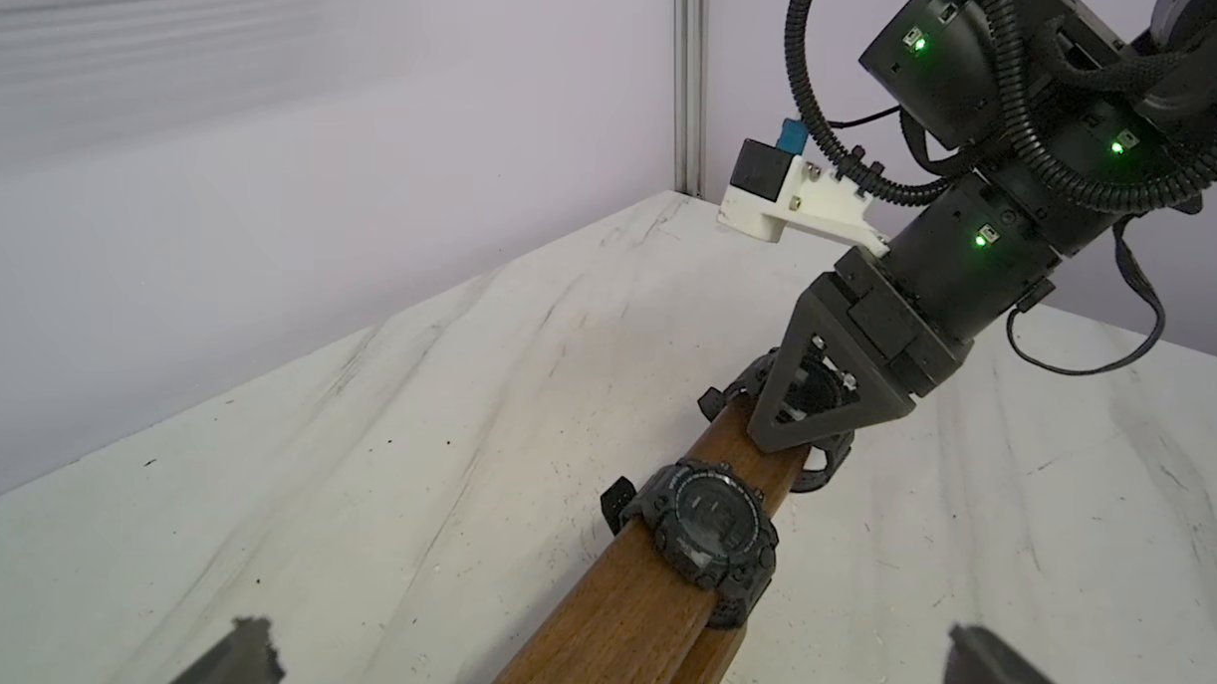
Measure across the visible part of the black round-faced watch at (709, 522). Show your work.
Physical span ~ 5.0 cm
Opposite edges: (669, 563), (748, 485)
Span in the image = sqrt((748 - 669)**2 + (563 - 485)**2) = 111 px
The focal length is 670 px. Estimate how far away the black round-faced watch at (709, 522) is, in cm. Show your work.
Distance = focal length * physical span / span in the image = 670 * 5.0 / 111 = 30.2 cm
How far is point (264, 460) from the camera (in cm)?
48.1
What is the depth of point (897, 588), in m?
0.372
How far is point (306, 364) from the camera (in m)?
0.579
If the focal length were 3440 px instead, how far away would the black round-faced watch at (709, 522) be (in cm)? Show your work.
Distance = focal length * physical span / span in the image = 3440 * 5.0 / 111 = 155.0 cm
